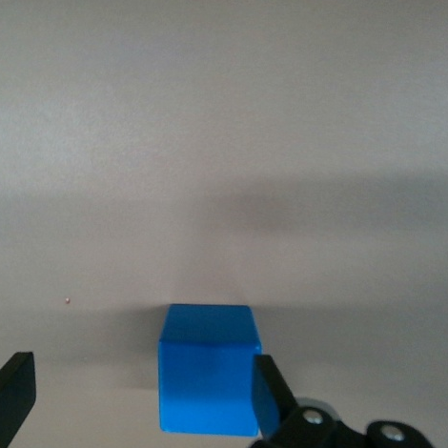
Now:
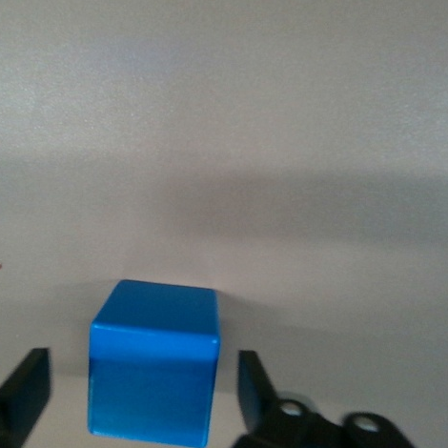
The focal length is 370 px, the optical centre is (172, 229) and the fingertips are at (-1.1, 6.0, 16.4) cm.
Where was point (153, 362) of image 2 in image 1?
[208, 371]
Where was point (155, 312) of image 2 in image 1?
[206, 329]
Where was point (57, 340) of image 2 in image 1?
[125, 361]
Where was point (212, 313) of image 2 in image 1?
[250, 325]
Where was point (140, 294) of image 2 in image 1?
[190, 315]
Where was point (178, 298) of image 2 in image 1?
[221, 315]
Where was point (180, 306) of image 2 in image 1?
[224, 322]
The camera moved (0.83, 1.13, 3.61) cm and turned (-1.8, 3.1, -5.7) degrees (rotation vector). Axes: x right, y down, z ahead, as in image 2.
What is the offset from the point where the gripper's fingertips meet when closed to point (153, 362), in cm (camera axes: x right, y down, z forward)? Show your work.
Match in image 1: (208, 371)
Lens distortion: small
With the camera's turn undone = (208, 371) rotated by (1.8, -3.1, 5.7) degrees = (174, 359)
Disparity in x = 174 - 153 = 21 px
Pixels from centre = 174 - 172 = 2 px
Depth = (focal length · move right - pixels from centre · move ahead) / disparity = (370 · 0.83 - 2 · 3.61) / 21 = (307.1 - 7.22) / 21 = 299.88 / 21 = 14.3 cm
Right of the camera = (x - centre x) · depth / focal length = (153 - 172) · 14.3 / 370 = -0.7 cm
Down from the camera = (y - centre y) · depth / focal length = (362 - 229) · 14.3 / 370 = 5.1 cm
Offset = (right, down, depth) - fingertips = (-0.7, 5.1, 14.3) - (-1.1, 6.0, 16.4) = (0.4, -0.9, -2.1) cm
Between the fingers? maybe
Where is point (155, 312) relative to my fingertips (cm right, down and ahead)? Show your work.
Match in image 1: (206, 329)
Lens distortion: small
With the camera's turn undone = (206, 329) rotated by (1.8, -3.1, 5.7) degrees = (176, 318)
Disparity in x = 176 - 155 = 21 px
Pixels from centre = 176 - 172 = 4 px
Depth = (focal length · move right - pixels from centre · move ahead) / disparity = (370 · 0.83 - 4 · 3.61) / 21 = (307.1 - 14.44) / 21 = 292.66 / 21 = 13.9 cm
Right of the camera = (x - centre x) · depth / focal length = (155 - 172) · 13.9 / 370 = -0.6 cm
Down from the camera = (y - centre y) · depth / focal length = (312 - 229) · 13.9 / 370 = 3.1 cm
Offset = (right, down, depth) - fingertips = (-0.6, 3.1, 13.9) - (-1.1, 6.0, 16.4) = (0.5, -2.9, -2.5) cm
Between the fingers? no
